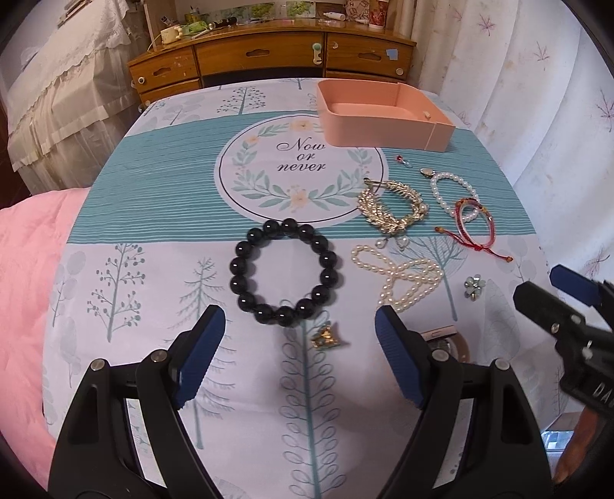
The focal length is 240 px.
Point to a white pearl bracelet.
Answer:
[453, 194]

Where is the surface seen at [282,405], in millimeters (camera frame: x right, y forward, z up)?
(-13, 138, -116)

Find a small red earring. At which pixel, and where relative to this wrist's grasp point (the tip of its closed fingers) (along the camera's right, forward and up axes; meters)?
(402, 161), offset (0.125, 0.130, 0.134)

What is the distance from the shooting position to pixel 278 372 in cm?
15.1

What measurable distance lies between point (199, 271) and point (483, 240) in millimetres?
292

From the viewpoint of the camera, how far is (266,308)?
0.543ft

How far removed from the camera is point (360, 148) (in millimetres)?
274

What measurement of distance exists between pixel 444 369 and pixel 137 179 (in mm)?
359

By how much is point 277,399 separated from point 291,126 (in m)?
0.313

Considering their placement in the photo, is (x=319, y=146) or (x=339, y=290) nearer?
(x=339, y=290)

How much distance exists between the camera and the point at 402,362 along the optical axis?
0.260ft

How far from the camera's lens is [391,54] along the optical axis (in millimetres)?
632

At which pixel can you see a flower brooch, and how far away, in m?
(474, 286), 0.169 m

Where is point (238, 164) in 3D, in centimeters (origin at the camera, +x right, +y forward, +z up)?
(-7.3, 25.9, 8.9)

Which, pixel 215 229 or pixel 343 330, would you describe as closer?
pixel 343 330

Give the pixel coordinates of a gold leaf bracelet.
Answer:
(392,209)

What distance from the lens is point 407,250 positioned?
0.200 m

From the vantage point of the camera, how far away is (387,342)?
9.9 centimetres

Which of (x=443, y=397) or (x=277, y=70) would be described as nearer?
(x=443, y=397)

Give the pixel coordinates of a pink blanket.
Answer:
(31, 288)

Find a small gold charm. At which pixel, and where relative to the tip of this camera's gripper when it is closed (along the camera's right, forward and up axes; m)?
(326, 338), offset (0.018, 0.022, -0.032)

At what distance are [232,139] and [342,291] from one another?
241 millimetres

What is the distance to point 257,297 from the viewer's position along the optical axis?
0.180 metres
